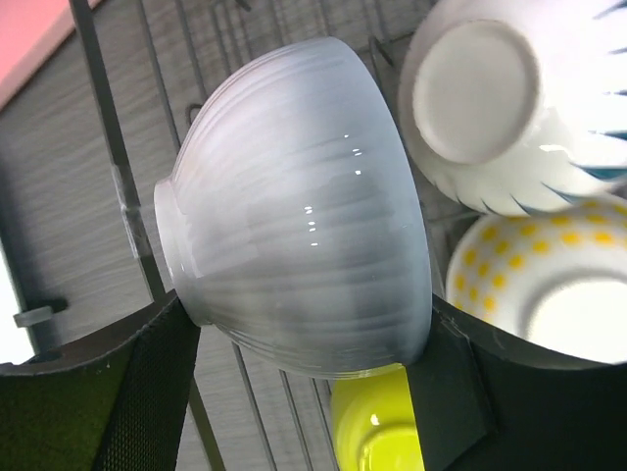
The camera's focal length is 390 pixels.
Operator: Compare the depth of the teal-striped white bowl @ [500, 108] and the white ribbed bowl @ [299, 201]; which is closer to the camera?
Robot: The white ribbed bowl
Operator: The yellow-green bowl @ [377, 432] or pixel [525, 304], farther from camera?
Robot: The yellow-green bowl @ [377, 432]
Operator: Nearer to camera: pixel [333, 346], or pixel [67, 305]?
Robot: Pixel [333, 346]
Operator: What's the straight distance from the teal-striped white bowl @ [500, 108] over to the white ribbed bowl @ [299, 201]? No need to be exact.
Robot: 94 mm
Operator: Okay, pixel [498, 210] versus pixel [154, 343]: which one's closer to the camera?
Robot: Pixel [154, 343]
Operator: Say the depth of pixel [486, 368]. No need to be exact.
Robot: 76 mm
